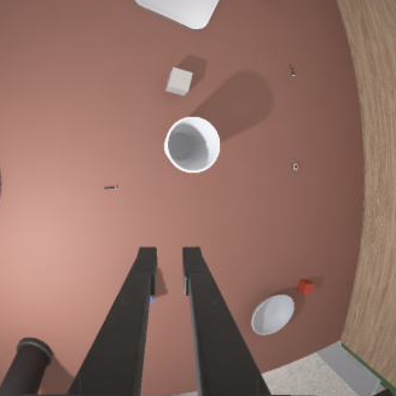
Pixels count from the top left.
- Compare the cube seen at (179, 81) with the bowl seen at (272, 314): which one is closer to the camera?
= cube
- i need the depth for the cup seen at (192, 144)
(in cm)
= 48.7
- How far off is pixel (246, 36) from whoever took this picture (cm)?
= 48.4
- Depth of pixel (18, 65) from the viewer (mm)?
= 376
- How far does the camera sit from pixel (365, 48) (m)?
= 0.519
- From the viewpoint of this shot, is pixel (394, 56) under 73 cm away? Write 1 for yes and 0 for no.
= 1
